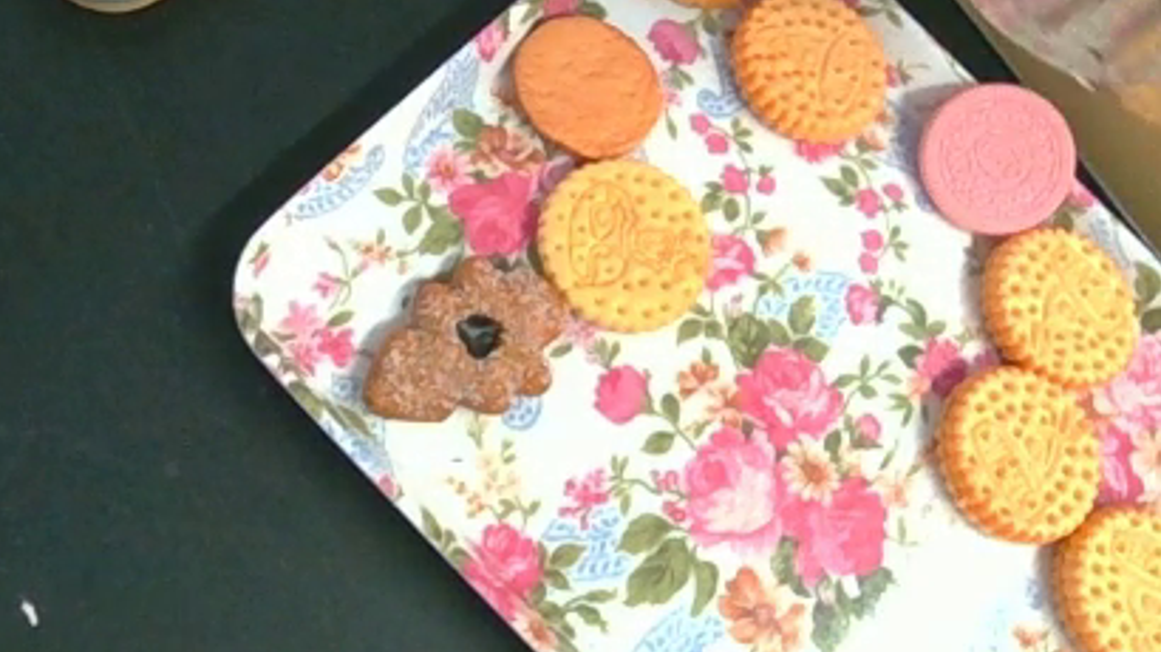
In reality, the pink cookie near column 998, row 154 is 0.05 meters wide.
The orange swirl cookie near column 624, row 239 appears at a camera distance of 0.33 meters.
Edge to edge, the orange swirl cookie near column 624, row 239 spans 0.05 meters.
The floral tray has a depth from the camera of 0.32 meters.
